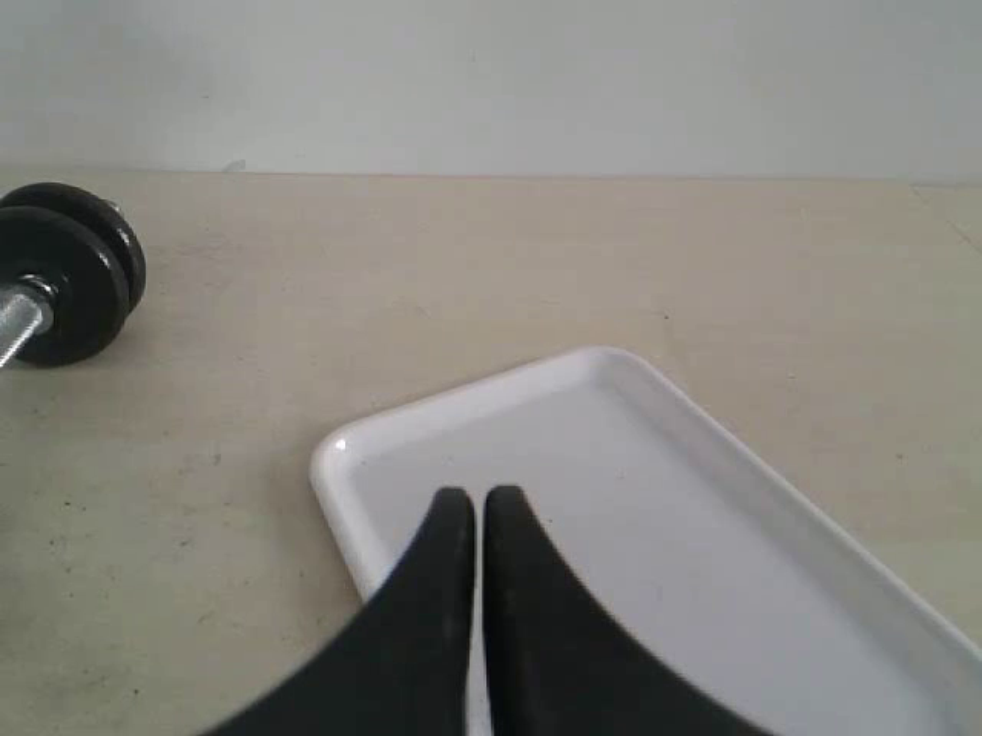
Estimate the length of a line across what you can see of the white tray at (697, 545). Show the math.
True size ≈ 27.7 cm
Opposite edges: (348, 425), (951, 625)
Apparent size = √((951 − 348)² + (625 − 425)²) = 635 px
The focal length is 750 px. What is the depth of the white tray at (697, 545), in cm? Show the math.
Depth = focal length × true size ÷ apparent size = 750 × 27.7 ÷ 635 = 32.7 cm
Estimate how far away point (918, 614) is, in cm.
30.8
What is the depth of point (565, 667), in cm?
7.0
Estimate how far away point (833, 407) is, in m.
0.42
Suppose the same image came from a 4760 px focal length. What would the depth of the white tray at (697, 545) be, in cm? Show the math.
Depth = focal length × true size ÷ apparent size = 4760 × 27.7 ÷ 635 = 207.6 cm
